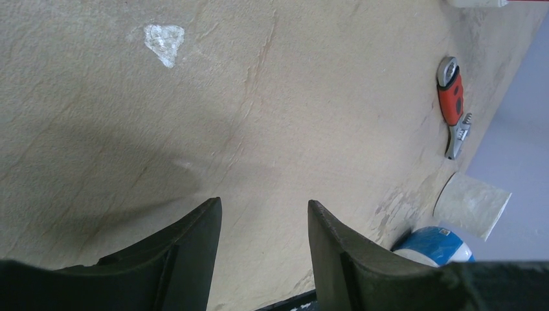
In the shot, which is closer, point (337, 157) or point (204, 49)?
point (204, 49)

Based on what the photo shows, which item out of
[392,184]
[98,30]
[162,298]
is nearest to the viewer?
[162,298]

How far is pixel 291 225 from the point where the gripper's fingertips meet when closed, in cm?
9.7

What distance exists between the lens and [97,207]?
0.404 ft

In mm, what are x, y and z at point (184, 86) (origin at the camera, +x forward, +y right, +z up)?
(129, -44, 33)

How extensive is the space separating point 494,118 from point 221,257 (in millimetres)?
808

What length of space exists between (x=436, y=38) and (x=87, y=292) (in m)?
0.348

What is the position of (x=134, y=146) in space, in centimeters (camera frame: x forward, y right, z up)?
(12.4, -6.4, 0.4)

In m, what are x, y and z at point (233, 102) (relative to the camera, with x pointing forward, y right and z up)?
(0.151, -0.024, 0.029)

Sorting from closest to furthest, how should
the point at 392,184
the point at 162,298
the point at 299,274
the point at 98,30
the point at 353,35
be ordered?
the point at 162,298, the point at 98,30, the point at 353,35, the point at 299,274, the point at 392,184

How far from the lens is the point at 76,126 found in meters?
0.106

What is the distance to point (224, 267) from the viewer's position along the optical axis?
0.198m

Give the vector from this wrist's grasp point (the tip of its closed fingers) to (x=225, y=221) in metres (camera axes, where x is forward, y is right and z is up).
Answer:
(0.033, -0.027, -0.018)

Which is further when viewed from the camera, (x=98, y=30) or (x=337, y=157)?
(x=337, y=157)

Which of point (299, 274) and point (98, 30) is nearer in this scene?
point (98, 30)

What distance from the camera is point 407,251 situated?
0.455 metres

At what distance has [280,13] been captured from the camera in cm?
14.9

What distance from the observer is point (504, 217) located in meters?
0.667

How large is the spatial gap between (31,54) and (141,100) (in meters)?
0.037

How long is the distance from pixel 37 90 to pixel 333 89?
168 millimetres

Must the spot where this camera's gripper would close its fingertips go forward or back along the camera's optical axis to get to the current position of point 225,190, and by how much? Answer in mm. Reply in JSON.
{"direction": "forward", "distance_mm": 23}

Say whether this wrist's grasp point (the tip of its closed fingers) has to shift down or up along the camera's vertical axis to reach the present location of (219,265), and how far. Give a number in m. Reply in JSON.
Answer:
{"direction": "down", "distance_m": 0.051}

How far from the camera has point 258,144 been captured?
0.175m

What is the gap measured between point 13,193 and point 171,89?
7.0cm

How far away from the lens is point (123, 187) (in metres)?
0.128

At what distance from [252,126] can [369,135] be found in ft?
0.483

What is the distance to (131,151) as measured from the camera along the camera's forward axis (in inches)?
4.89
